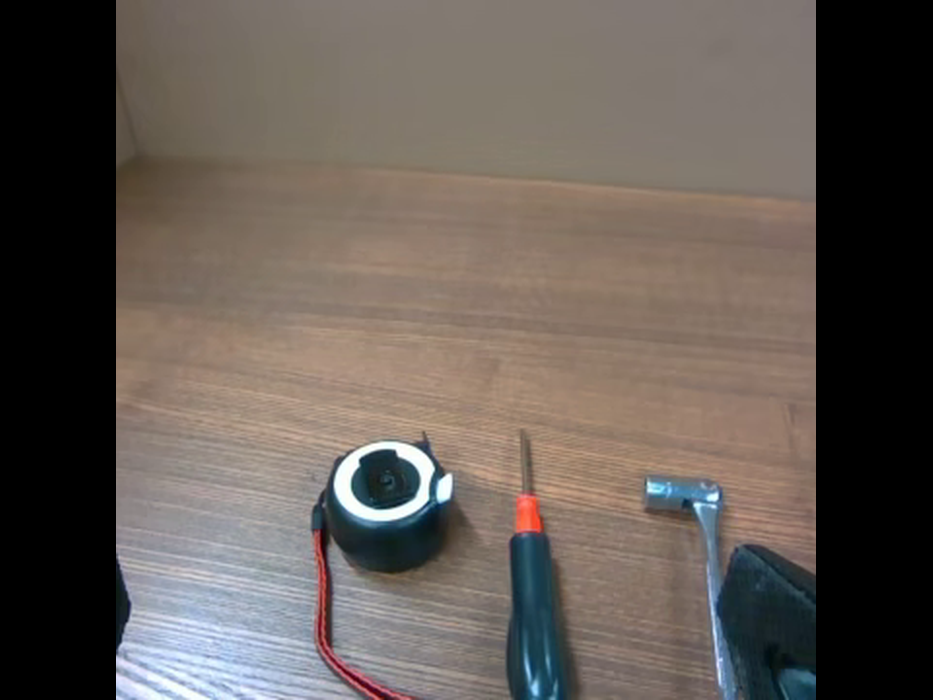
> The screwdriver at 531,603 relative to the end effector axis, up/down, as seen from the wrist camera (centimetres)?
12.1 centimetres down.
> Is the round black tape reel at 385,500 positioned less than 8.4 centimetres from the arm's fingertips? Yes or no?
No.
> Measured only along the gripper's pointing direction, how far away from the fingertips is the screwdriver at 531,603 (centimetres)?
10.4 centimetres.
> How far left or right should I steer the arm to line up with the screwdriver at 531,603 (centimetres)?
3.9 centimetres to the right.
